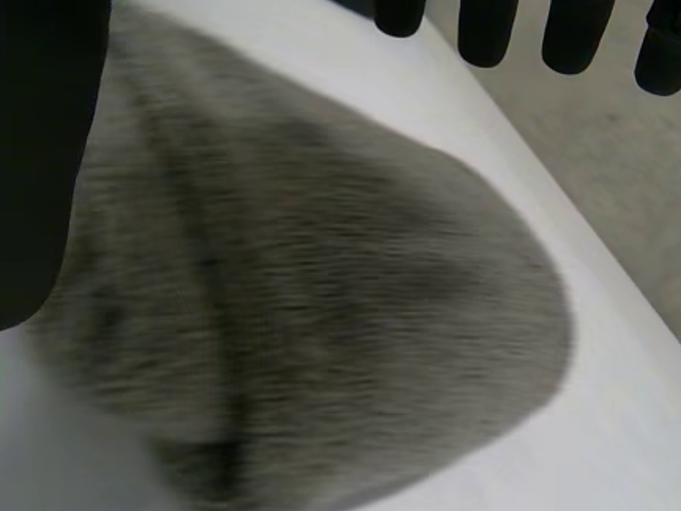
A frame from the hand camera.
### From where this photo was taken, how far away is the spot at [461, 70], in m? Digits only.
0.852

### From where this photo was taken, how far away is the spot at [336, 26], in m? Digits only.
0.552

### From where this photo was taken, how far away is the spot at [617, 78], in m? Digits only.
0.759

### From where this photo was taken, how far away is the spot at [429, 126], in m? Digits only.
0.539

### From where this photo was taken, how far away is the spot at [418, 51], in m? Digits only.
0.718

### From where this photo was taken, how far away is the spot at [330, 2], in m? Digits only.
0.588

